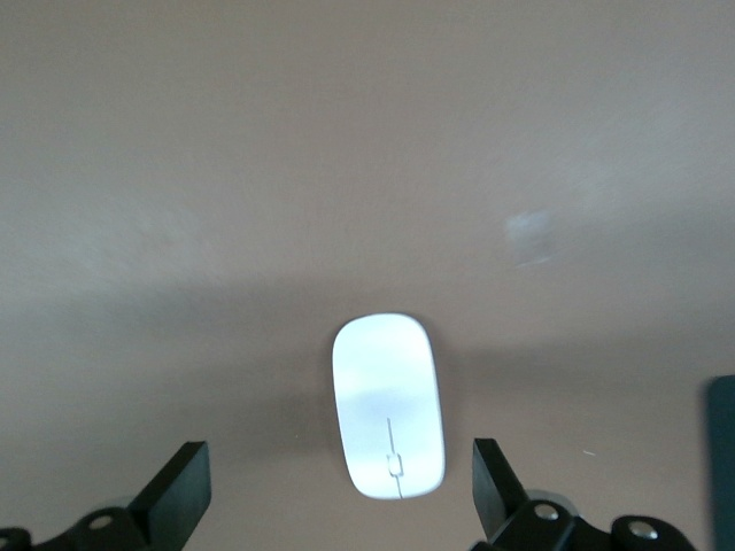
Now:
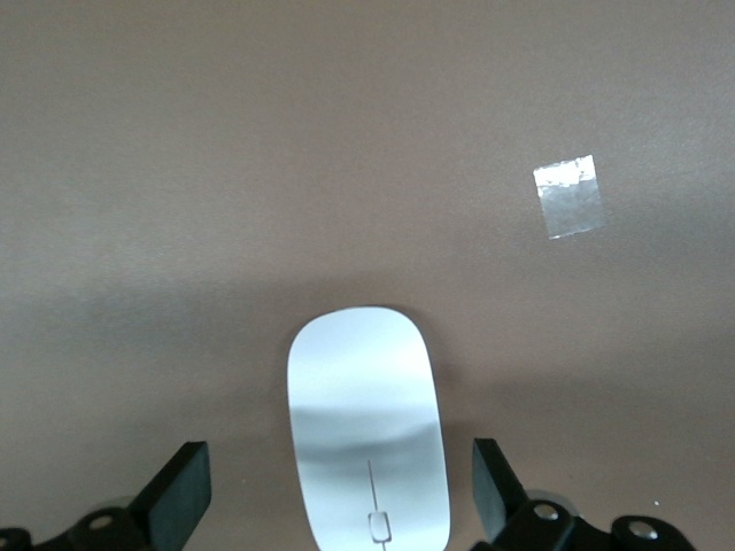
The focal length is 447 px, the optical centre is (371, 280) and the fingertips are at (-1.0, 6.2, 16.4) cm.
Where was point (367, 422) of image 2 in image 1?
[388, 393]
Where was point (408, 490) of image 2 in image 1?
[415, 438]
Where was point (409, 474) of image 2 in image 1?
[416, 427]
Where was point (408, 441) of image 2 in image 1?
[416, 404]
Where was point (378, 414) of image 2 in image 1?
[396, 388]
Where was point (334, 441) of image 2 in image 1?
[365, 404]
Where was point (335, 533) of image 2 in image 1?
[364, 467]
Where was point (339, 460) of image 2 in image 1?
[368, 418]
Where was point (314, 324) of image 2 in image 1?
[350, 326]
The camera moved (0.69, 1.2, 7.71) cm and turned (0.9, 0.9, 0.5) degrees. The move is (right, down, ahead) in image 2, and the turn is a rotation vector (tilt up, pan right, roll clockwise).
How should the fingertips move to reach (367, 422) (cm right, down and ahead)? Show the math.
Same point in image 1: (388, 393)
Lens distortion: small
Without the rotation = (388, 393) rotated by (-0.9, -0.9, -0.5) degrees = (382, 400)
Shift in y = 400 - 422 = -22 px
Pixels from centre = 400 - 280 = 120 px
Depth = (focal length * move down - pixels from centre * move ahead) / shift = (447 * 1.2 - 120 * 7.71) / (-22) = (536.4 - 925.2) / (-22) = -388.8 / (-22) = 17.7 cm
Right of the camera = (x - centre x) * depth / focal length = (367 - 371) * 17.7 / 447 = -0.2 cm
Down from the camera = (y - centre y) * depth / focal length = (422 - 280) * 17.7 / 447 = 5.6 cm
Offset = (right, down, depth) - fingertips = (-0.2, 5.6, 17.7) - (-1.0, 6.2, 16.4) = (0.8, -0.6, 1.3) cm
Is that point where the fingertips would close? maybe
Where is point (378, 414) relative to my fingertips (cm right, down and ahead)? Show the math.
Same point in image 1: (396, 388)
Lens distortion: small
Without the rotation = (396, 388) rotated by (-0.9, -0.9, -0.5) degrees = (390, 395)
Shift in y = 395 - 414 = -19 px
Pixels from centre = 395 - 280 = 115 px
Depth = (focal length * move down - pixels from centre * move ahead) / shift = (447 * 1.2 - 115 * 7.71) / (-19) = (536.4 - 886.65) / (-19) = -350.25 / (-19) = 18.4 cm
Right of the camera = (x - centre x) * depth / focal length = (378 - 371) * 18.4 / 447 = 0.3 cm
Down from the camera = (y - centre y) * depth / focal length = (414 - 280) * 18.4 / 447 = 5.5 cm
Offset = (right, down, depth) - fingertips = (0.3, 5.5, 18.4) - (-1.0, 6.2, 16.4) = (1.3, -0.7, 2.0) cm
Is that point where the fingertips would close? no
